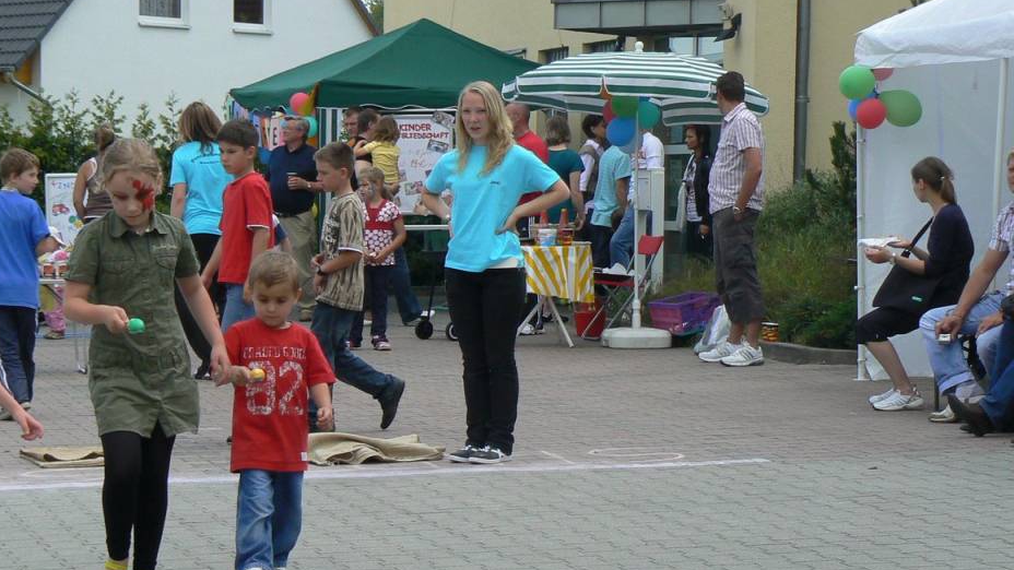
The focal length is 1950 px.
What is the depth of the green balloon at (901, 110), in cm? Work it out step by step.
Endpoints: (885, 107), (922, 108)
Actual size: about 26.2 cm
Size in pixels = sqrt((922 - 885)^2 + (108 - 107)^2) = 37 px
Distance = focal length * actual size / size in pixels = 1950 * 26.2 / 37 = 1380.8 cm
